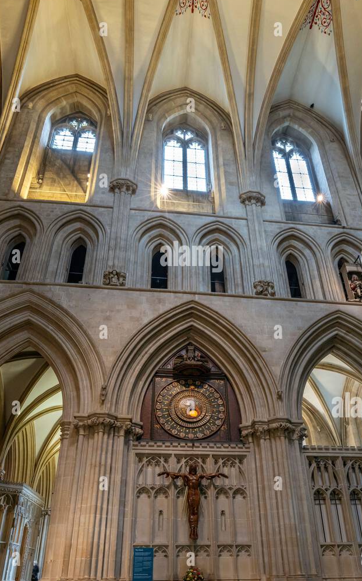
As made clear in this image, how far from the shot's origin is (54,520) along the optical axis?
28.6 ft

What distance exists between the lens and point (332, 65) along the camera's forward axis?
15.4 m

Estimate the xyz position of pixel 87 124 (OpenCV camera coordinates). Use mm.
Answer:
(-3408, -6089, 16356)

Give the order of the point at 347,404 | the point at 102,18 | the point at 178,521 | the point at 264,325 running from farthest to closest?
the point at 347,404
the point at 102,18
the point at 264,325
the point at 178,521

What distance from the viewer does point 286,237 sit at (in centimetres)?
1326

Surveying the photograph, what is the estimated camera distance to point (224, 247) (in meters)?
13.0

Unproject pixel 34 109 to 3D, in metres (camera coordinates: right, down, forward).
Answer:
(-4.99, -6.19, 15.31)

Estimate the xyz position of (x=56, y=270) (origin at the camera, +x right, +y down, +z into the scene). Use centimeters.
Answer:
(-326, -54, 1183)

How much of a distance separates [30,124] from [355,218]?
10996 mm

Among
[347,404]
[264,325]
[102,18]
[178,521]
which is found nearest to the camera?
[178,521]

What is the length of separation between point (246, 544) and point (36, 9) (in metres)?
15.4

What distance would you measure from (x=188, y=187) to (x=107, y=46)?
17.6ft

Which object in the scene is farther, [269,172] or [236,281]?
[269,172]

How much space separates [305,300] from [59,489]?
7298 mm

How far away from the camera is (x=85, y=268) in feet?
39.4

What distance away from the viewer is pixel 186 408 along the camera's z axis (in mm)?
10409

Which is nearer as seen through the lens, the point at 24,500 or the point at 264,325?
the point at 264,325

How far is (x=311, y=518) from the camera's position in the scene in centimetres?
916

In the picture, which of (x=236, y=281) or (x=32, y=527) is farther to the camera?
(x=32, y=527)

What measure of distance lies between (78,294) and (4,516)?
9069 millimetres

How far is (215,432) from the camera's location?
1026 centimetres

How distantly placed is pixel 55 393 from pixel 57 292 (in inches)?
251

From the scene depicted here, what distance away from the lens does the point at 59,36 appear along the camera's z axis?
1525 cm
